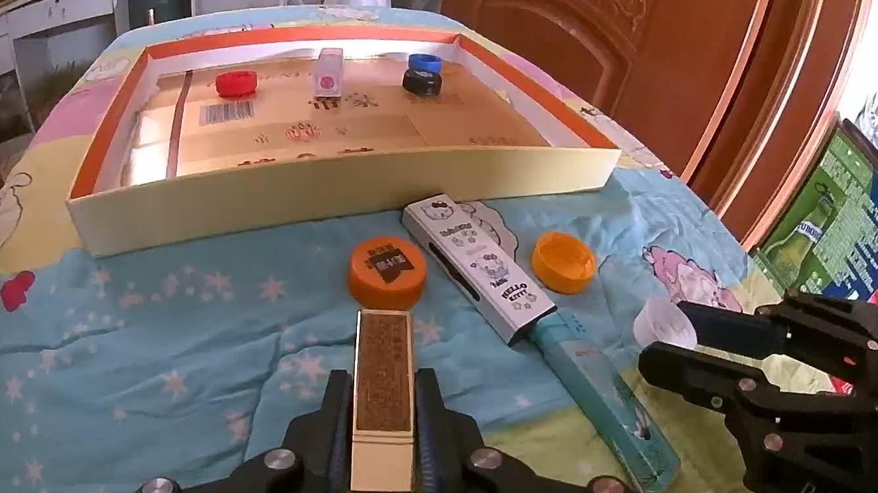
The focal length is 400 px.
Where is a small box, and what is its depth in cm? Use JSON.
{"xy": [491, 279], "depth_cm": 15.4}
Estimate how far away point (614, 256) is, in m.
0.190
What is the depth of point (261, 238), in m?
0.166
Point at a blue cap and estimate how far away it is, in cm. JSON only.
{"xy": [419, 61], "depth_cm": 30.8}
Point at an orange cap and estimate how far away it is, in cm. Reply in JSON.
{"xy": [386, 268], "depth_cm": 15.0}
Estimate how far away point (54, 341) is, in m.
0.115
